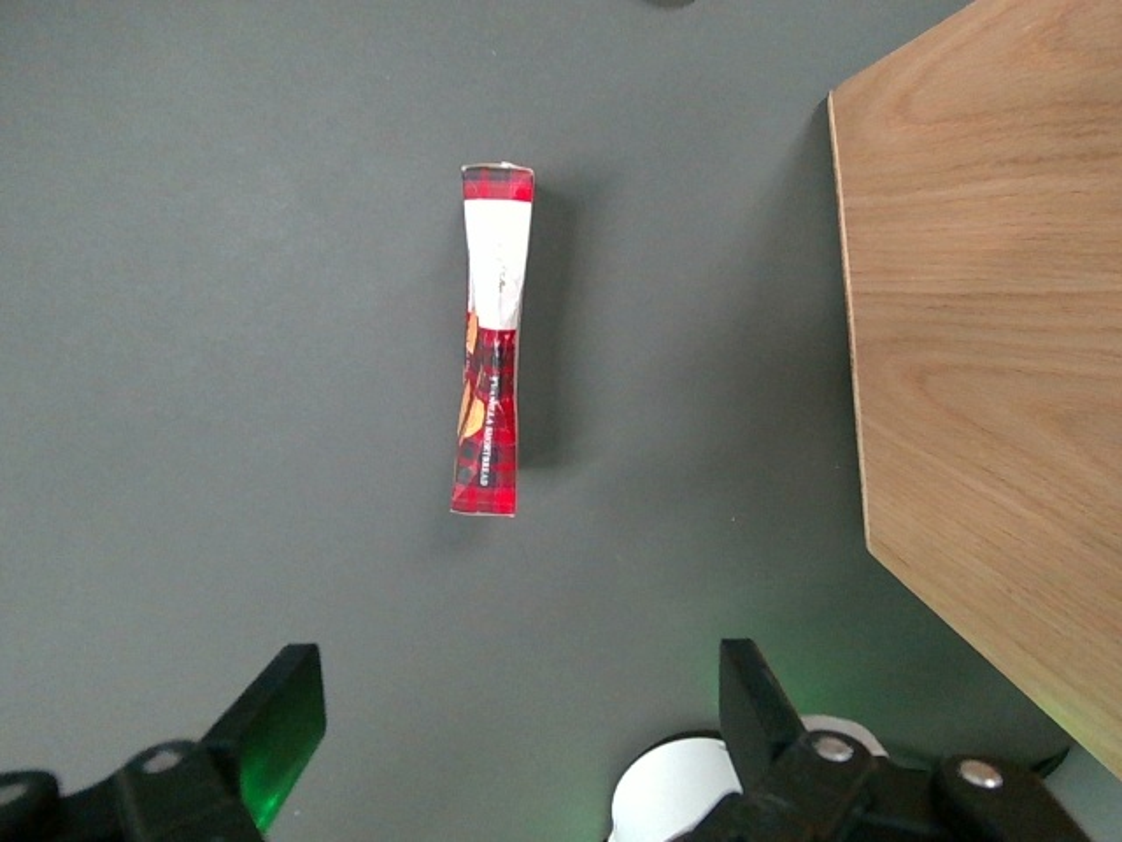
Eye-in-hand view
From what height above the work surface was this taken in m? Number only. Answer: 0.508
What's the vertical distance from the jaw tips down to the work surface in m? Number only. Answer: 0.363
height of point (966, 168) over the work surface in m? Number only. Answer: 0.157
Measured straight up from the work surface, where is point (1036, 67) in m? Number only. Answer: 0.205
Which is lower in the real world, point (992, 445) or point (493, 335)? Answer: point (493, 335)
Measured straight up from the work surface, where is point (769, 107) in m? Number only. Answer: 0.000
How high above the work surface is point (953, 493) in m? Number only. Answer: 0.137
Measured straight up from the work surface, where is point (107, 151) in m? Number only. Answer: 0.000
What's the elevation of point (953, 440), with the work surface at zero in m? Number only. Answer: 0.138
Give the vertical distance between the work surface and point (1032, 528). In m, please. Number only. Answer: 0.205
